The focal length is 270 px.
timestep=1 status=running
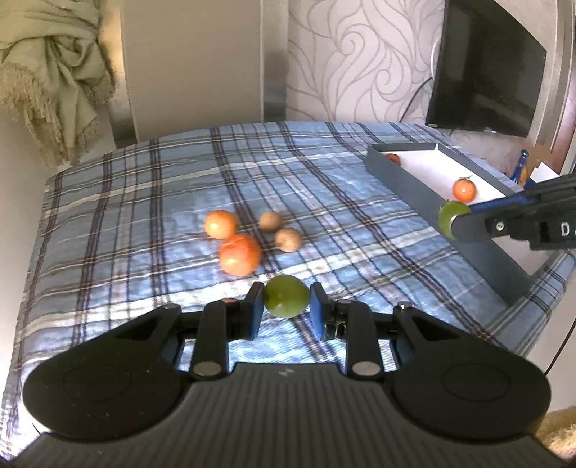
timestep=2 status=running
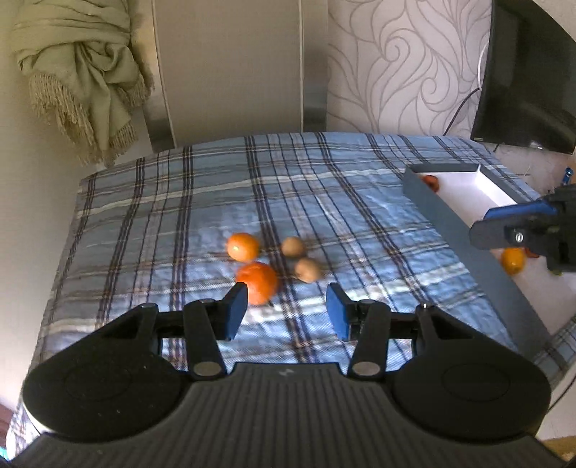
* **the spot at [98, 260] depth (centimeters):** 28.1
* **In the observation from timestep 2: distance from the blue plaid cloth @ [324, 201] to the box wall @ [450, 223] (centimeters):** 16.8
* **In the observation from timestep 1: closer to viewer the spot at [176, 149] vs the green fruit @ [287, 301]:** green fruit @ [287, 301]
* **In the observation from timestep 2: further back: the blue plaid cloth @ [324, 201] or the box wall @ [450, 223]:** blue plaid cloth
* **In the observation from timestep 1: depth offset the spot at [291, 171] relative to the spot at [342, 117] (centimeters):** -30.8
